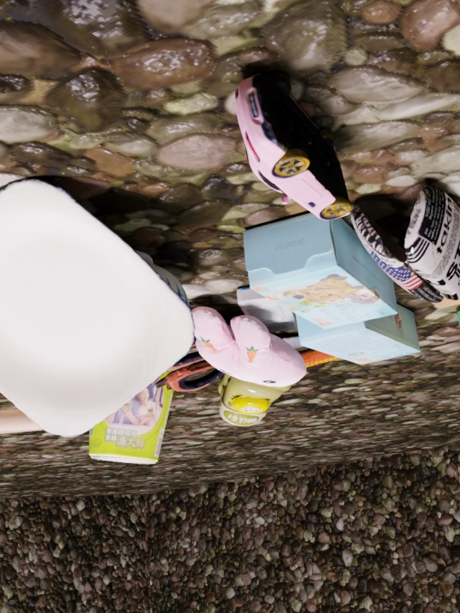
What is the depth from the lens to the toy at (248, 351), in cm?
80.8
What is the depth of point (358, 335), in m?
0.822
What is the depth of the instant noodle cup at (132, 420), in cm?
92.5
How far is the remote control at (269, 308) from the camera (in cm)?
79.8
